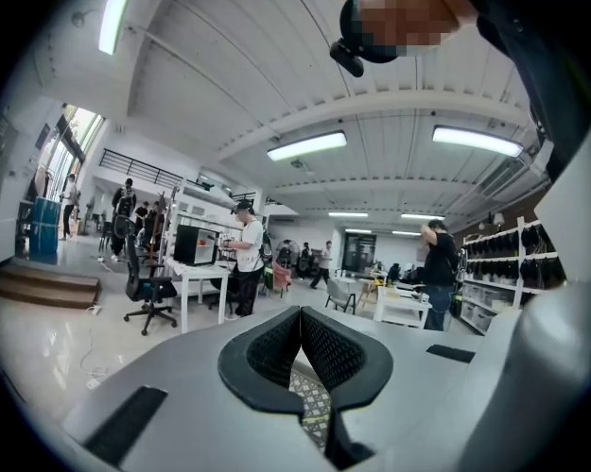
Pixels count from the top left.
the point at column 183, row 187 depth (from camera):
5.7 ft
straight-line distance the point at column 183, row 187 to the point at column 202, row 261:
3.7 ft
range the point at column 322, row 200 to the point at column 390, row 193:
6.5 ft
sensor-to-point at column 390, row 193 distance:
9.9 ft
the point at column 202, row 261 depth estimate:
5.3 ft
